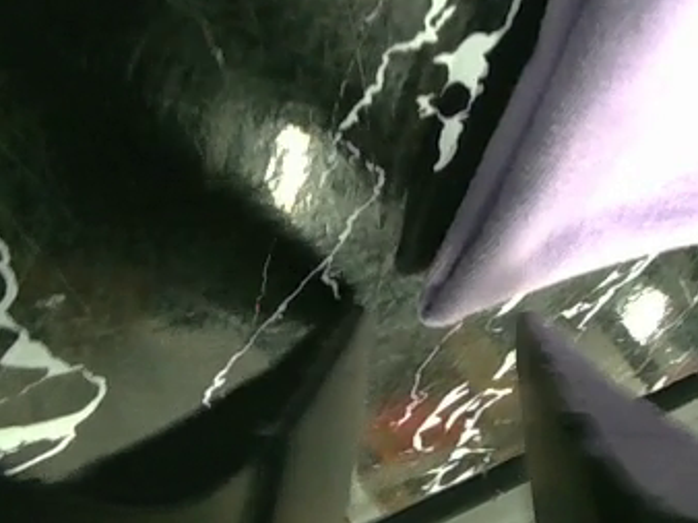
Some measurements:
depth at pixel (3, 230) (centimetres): 10
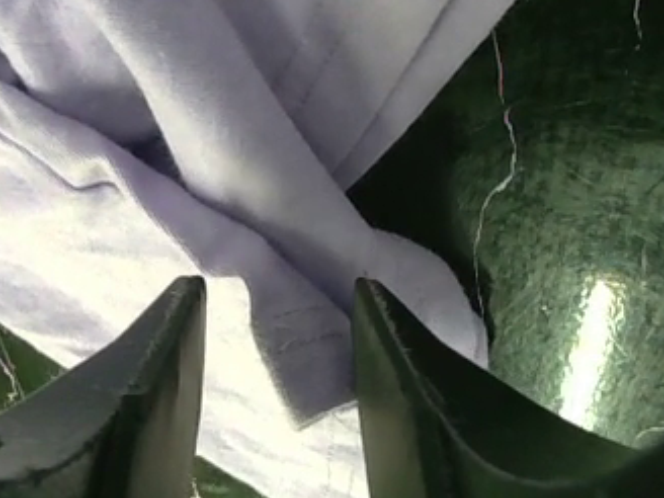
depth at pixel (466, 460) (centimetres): 7
